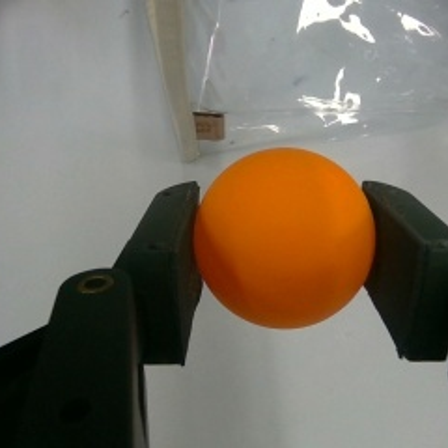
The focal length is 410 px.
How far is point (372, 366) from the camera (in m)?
0.259
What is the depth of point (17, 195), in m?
0.291
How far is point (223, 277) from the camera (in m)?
0.091
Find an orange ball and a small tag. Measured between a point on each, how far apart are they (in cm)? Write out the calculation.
Orange ball: at (282, 224), depth ≈ 8.8 cm
Small tag: at (210, 120), depth ≈ 23.0 cm
Gap in the image plane ≈ 6.6 cm
Depth gap = 23.0 - 8.8 = 14.2 cm
Total distance = sqrt(gap in the image plane^2 + depth gap^2) = sqrt(6.6^2 + 14.2^2) = 15.7 cm
